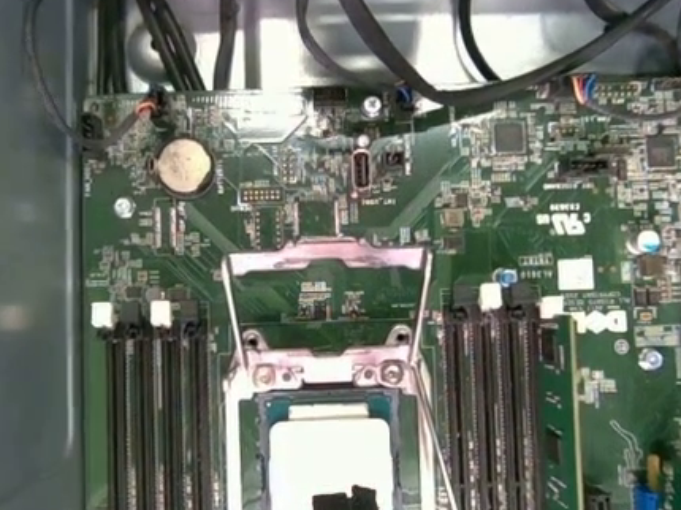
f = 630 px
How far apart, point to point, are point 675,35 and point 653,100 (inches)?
1.0 inches
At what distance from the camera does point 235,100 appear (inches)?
9.4 inches
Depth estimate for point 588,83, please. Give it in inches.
8.8 inches
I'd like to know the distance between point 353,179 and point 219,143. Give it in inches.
2.1 inches
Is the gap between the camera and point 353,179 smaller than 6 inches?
no
